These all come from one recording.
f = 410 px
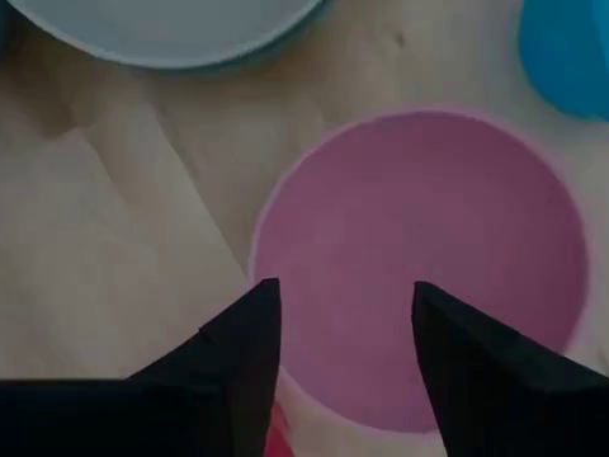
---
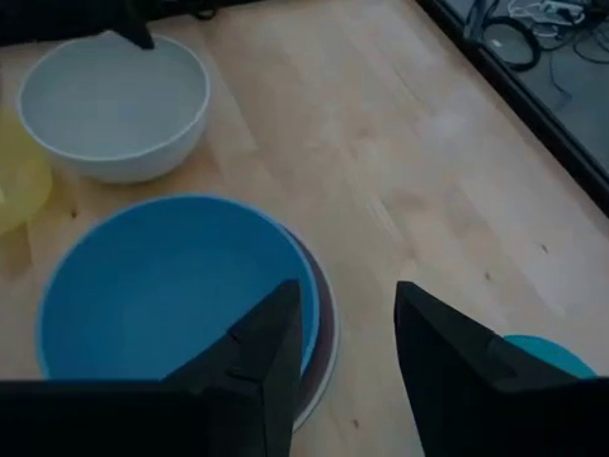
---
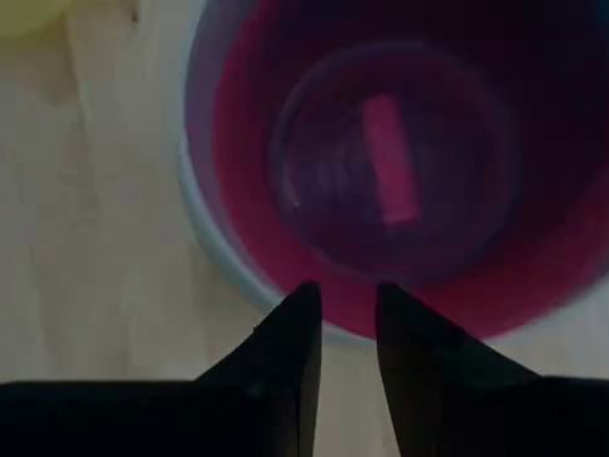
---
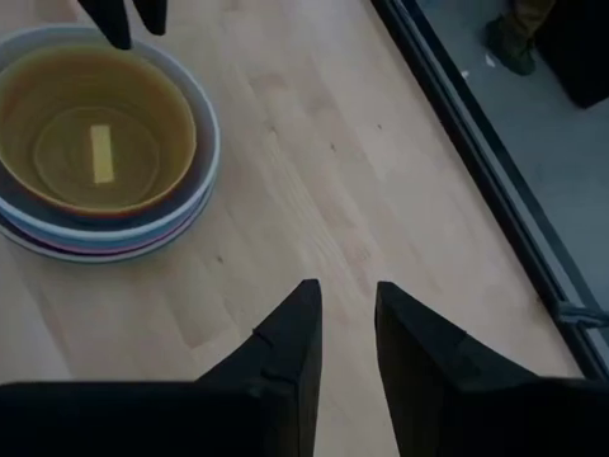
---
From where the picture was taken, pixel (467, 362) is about 63 mm away.
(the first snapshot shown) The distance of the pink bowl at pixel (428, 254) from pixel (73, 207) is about 215 mm.
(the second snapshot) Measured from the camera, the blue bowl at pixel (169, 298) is 279 mm away.
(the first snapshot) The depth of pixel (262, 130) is 240 mm.
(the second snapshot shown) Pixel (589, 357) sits 344 mm from the camera.
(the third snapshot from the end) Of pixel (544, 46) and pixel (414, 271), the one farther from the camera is pixel (544, 46).
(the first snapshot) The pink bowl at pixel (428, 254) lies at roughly 240 mm from the camera.
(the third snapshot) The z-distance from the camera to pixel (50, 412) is 37 mm.
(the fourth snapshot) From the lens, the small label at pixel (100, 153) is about 307 mm away.
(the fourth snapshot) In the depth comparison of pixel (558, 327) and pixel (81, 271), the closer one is pixel (81, 271).
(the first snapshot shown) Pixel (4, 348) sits 262 mm from the camera.
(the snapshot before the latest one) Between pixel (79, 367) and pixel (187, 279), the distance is 76 mm.
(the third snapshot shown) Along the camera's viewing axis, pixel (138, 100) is 234 mm out.
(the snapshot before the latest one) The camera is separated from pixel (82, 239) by 228 mm.
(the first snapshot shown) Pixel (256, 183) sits 245 mm from the camera.
